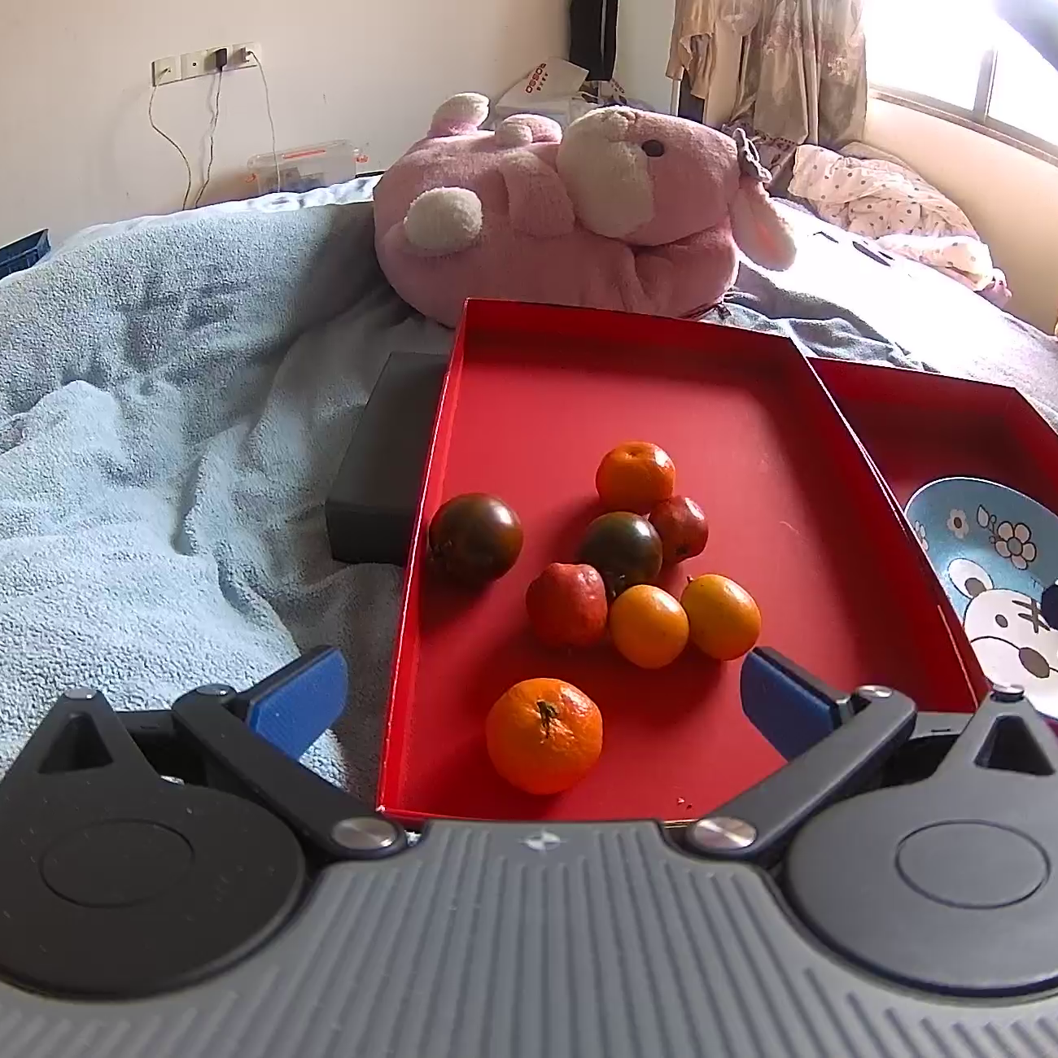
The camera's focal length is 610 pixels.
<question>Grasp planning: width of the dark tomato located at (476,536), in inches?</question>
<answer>1.6</answer>
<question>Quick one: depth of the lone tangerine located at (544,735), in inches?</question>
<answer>7.4</answer>
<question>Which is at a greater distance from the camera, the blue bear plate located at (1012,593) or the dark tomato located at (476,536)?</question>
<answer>blue bear plate</answer>
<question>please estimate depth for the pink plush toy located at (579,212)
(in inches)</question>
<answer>19.2</answer>
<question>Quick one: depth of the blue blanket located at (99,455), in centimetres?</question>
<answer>31.1</answer>
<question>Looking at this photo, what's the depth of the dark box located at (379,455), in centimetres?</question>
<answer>32.7</answer>
